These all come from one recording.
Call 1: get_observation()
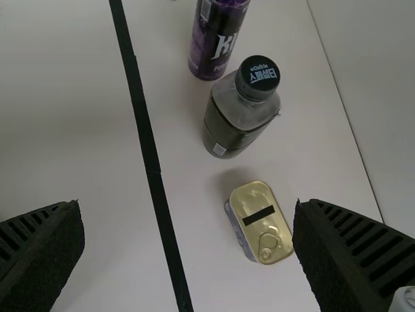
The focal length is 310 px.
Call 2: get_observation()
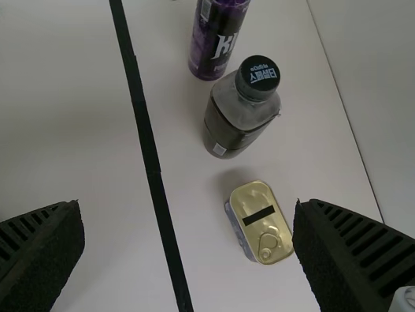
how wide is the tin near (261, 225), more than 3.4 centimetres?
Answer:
yes
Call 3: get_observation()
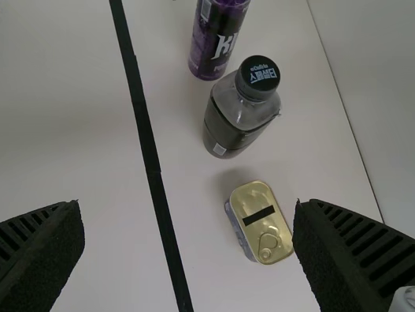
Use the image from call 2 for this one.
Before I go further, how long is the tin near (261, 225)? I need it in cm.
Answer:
roughly 10.0 centimetres
